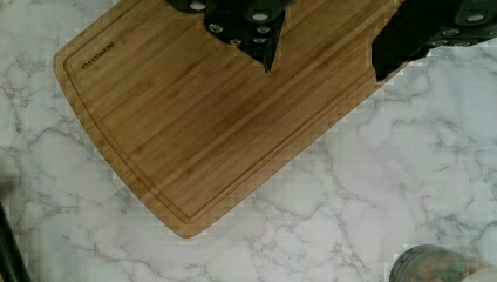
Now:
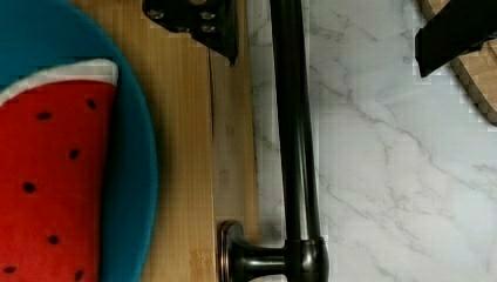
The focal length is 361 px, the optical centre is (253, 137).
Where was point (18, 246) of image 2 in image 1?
out of view
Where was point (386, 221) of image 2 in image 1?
out of view
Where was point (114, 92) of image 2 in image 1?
out of view
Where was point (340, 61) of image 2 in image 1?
[82, 227]
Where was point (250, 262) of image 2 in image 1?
out of view
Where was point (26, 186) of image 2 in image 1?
out of view
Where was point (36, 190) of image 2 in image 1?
out of view
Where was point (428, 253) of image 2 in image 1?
out of view
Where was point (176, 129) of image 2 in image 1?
out of view
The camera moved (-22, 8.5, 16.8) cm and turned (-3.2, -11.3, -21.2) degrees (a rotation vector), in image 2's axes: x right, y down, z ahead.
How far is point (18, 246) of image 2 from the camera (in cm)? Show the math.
Same point in image 1: out of view, so can't triangulate
Estimated depth ≈ 15.0 cm
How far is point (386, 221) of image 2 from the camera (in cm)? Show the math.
Same point in image 1: out of view, so can't triangulate
Estimated depth ≈ 29.9 cm
